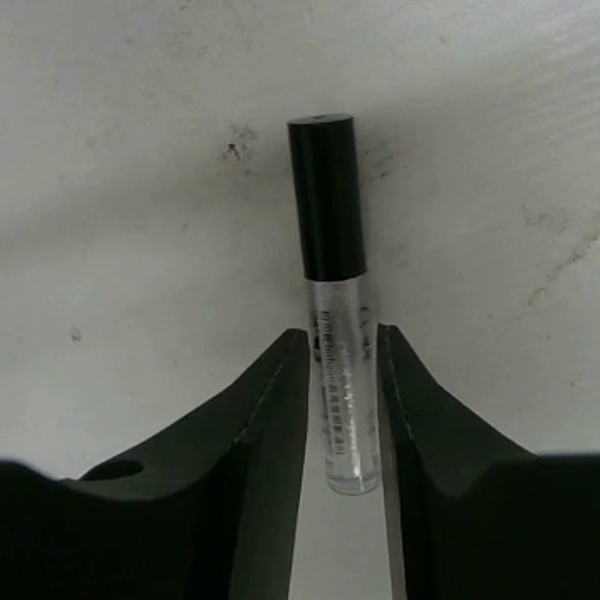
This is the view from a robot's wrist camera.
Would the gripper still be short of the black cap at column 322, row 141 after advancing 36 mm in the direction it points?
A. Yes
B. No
B. No
